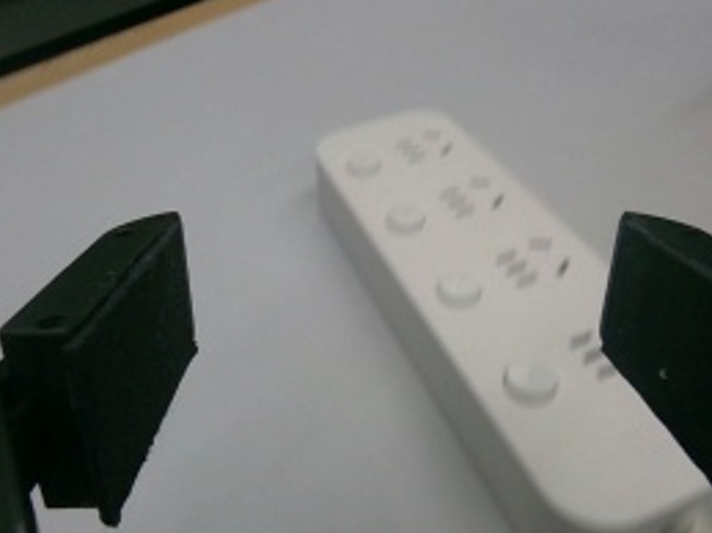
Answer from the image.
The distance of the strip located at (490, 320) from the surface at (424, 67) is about 256 mm.
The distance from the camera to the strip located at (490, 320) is 189 mm.
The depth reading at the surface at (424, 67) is 397 mm.
